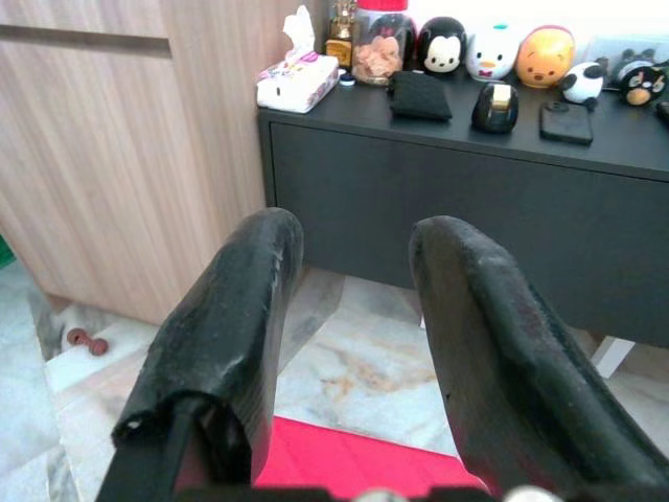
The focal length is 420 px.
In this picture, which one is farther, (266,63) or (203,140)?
(266,63)

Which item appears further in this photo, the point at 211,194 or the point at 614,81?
the point at 614,81

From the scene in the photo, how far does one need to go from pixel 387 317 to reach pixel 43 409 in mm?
793

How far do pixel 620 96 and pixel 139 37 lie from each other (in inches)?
32.65

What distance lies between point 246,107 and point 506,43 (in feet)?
1.71

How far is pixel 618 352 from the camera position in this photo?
0.89m

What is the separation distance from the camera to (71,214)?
2.611ft

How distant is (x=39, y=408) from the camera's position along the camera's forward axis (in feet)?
2.92

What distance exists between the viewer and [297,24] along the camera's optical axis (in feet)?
2.25

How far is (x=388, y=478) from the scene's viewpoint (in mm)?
378

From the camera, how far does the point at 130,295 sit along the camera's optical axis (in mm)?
910

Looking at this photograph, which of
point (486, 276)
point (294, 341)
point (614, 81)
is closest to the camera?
point (486, 276)

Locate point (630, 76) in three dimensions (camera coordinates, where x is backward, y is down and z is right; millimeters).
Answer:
(-777, -313, 562)

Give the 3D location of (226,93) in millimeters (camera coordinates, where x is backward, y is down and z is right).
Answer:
(-630, -227, -156)

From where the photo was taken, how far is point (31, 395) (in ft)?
2.98

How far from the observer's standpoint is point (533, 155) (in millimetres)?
625

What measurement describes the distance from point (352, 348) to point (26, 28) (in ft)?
2.74

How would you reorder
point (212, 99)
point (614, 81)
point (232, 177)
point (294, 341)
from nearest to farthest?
1. point (212, 99)
2. point (232, 177)
3. point (614, 81)
4. point (294, 341)

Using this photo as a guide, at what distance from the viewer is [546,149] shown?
24.82 inches

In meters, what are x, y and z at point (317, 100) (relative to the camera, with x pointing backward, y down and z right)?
(-0.735, -0.252, -0.023)

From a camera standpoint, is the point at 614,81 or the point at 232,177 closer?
the point at 232,177

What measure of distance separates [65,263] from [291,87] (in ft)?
2.09

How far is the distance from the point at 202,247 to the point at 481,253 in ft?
2.31
